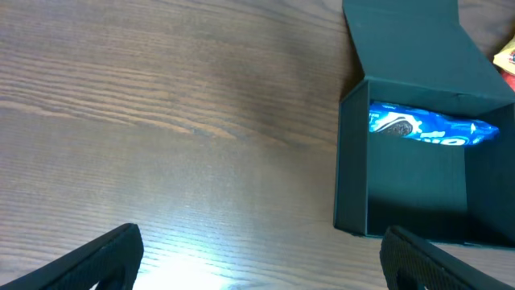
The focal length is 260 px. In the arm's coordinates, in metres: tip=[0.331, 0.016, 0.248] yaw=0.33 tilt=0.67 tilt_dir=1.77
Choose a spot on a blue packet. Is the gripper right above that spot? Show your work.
Blue packet: pixel (396, 120)
Where the gripper would land: (237, 211)
Error right in the image: about 0.199 m
Error up in the image: about 0.117 m
Image right, in the arm's axes = (cos(yaw), sin(yaw)) = (cos(0.33), sin(0.33)) = (0.946, 0.324)
Image up, in the arm's axes = (-sin(yaw), cos(yaw)) = (-0.324, 0.946)
Move = error right * image right + error up * image up = 0.199 * (0.946, 0.324) + 0.117 * (-0.324, 0.946) = (0.150, 0.175) m
Target = tip + move = (0.331, 0.016) + (0.150, 0.175) = (0.481, 0.191) m
Distance to move = sqrt(0.150^2 + 0.175^2) = 0.230 m
Lined up (within 0.02 m)? 0.230 >= 0.02, so no
